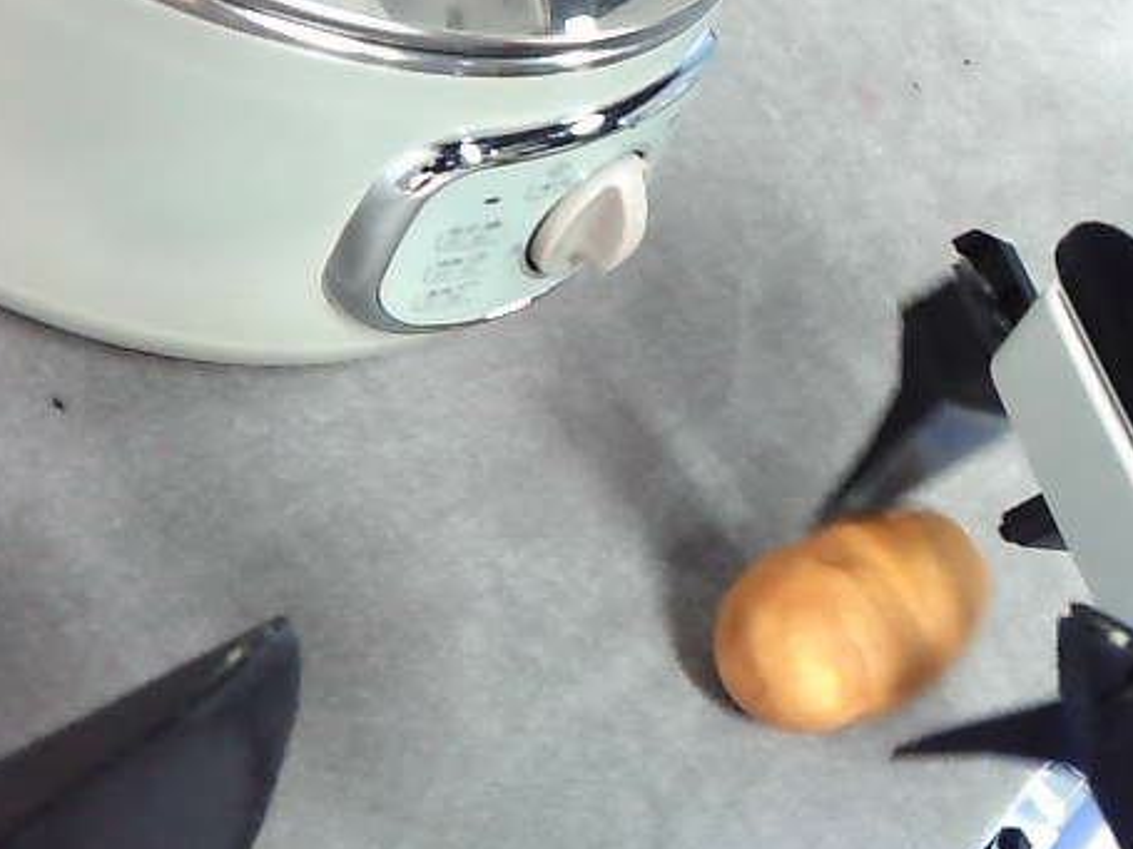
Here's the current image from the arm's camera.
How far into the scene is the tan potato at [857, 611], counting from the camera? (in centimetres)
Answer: 32.8 centimetres.
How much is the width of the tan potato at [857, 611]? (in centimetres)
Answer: 5.6 centimetres.
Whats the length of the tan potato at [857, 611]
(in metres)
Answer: 0.092 metres.
